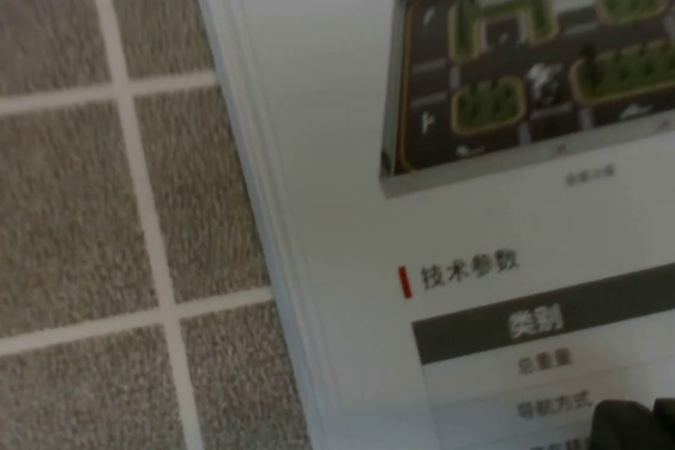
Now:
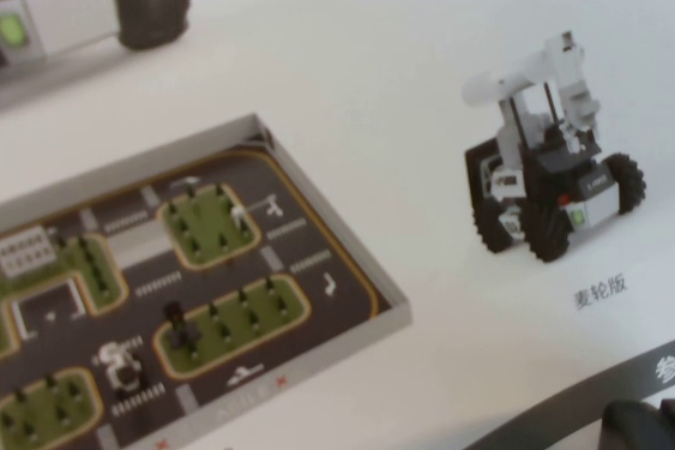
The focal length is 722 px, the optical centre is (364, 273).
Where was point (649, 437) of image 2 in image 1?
on the gripper
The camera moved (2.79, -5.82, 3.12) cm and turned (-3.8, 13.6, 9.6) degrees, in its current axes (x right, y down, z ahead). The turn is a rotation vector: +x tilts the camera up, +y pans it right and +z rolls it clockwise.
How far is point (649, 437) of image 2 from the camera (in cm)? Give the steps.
Same point in image 1: it moves with the camera, so can't triangulate
Depth by eye ≈ 9.7 cm
